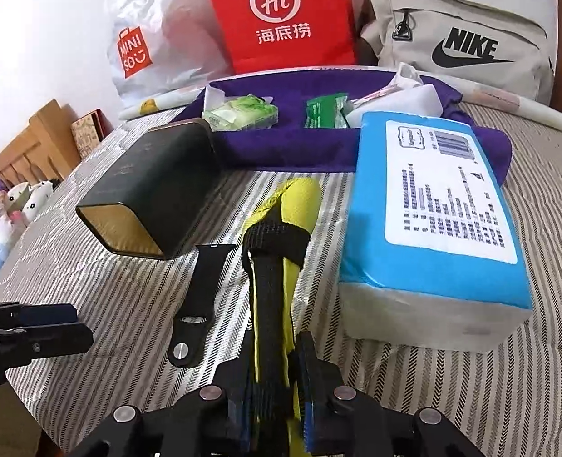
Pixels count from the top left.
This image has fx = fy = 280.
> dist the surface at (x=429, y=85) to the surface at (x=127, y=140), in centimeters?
47.8 centimeters.
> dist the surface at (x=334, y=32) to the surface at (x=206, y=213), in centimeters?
38.4 centimeters.
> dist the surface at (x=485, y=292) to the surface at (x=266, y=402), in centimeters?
8.9 centimeters.
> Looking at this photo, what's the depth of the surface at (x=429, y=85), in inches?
8.0 inches.
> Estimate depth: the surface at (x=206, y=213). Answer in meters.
0.239 meters.
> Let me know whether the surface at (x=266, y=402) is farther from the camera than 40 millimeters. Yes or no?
Yes.
